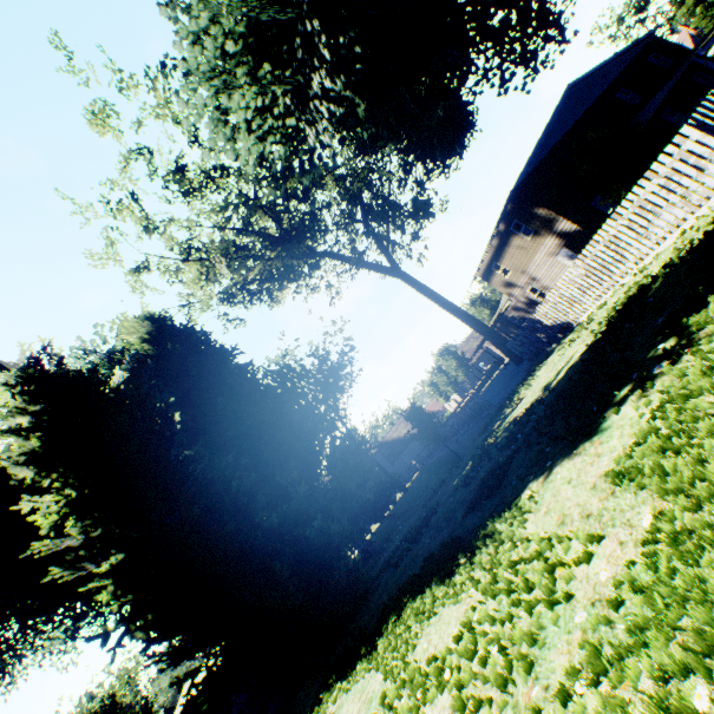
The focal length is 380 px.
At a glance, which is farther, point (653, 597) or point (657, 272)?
point (657, 272)

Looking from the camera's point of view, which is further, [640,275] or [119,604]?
[119,604]

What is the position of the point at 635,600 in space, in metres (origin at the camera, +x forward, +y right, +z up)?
(2.00, 1.51, -1.32)

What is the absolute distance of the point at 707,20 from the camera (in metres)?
44.7

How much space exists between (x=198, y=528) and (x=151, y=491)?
1.87 m

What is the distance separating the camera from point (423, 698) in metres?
3.41

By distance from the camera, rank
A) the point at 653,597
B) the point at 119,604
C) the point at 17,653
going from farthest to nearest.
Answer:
1. the point at 17,653
2. the point at 119,604
3. the point at 653,597

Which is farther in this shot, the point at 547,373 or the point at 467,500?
the point at 547,373

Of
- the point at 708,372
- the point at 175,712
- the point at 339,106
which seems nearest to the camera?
the point at 708,372

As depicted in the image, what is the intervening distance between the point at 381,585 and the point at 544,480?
735 cm

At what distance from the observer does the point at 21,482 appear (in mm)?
23310

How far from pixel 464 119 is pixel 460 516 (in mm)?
16574

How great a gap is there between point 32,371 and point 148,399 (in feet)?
11.4

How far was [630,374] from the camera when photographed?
181 inches

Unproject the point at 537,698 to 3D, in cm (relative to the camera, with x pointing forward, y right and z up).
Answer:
(222, 109, -205)

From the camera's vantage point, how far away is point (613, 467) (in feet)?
11.0

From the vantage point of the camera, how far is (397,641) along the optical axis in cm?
535

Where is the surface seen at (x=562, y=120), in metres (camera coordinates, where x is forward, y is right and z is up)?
(26.91, 14.74, 16.88)

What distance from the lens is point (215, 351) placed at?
30.5m

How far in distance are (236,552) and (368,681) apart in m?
7.60

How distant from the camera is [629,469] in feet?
10.2

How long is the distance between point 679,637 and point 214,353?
31.2 m

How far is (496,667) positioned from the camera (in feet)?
9.25
